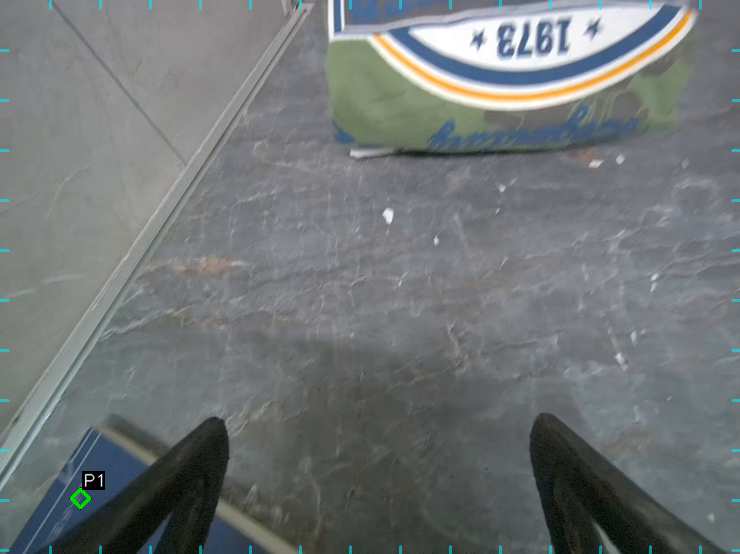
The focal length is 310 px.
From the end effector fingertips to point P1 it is 14 cm.
